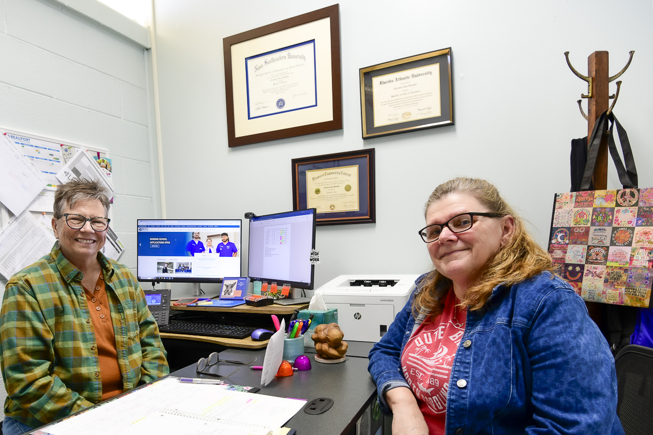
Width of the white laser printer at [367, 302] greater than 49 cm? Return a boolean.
False
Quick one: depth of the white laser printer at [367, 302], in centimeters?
187.7 cm from the camera.
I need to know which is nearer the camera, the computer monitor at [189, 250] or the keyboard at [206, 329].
The closer one is the keyboard.
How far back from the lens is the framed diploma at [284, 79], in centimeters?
Its depth is about 244.5 cm.
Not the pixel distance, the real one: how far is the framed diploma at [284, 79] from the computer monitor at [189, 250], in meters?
Around 0.917 m, point to point.
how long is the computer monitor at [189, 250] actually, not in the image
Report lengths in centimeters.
close to 48.3 cm
